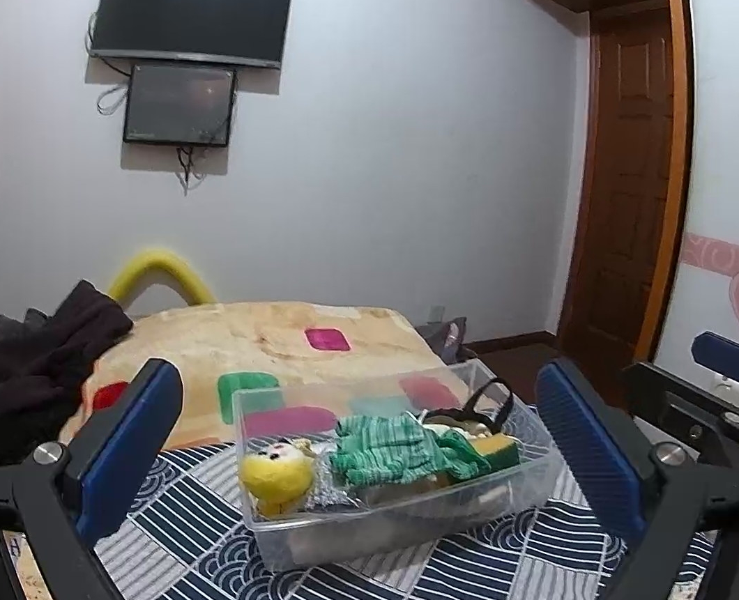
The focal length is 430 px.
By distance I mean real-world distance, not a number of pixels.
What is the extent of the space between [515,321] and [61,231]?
2.294 metres

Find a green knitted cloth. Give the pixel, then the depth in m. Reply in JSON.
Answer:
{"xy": [394, 443], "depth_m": 0.300}

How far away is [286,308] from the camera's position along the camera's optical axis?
1.025m

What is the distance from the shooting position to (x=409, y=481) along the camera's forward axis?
27.3 cm

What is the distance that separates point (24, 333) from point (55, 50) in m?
1.096

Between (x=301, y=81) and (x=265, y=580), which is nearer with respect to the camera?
(x=265, y=580)

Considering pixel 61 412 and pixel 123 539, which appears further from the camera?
pixel 61 412

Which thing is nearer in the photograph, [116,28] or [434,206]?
[116,28]

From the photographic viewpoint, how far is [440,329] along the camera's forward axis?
1.884 meters

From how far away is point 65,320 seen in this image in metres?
0.772

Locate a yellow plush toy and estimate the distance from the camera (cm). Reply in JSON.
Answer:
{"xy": [274, 476], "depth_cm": 26.0}

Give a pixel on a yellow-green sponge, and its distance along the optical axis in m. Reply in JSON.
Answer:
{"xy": [498, 450], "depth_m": 0.321}

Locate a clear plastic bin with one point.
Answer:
[283, 541]

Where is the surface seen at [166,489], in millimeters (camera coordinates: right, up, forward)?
(-180, -178, 332)

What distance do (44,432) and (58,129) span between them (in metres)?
1.168

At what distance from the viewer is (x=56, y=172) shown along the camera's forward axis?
3.966 feet

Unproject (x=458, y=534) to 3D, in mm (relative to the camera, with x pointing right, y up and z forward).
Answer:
(74, -200, 319)

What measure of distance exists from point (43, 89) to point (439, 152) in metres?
1.690

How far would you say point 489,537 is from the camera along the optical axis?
12.56 inches

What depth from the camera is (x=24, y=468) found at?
0.063 metres

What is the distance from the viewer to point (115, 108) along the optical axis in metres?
1.233
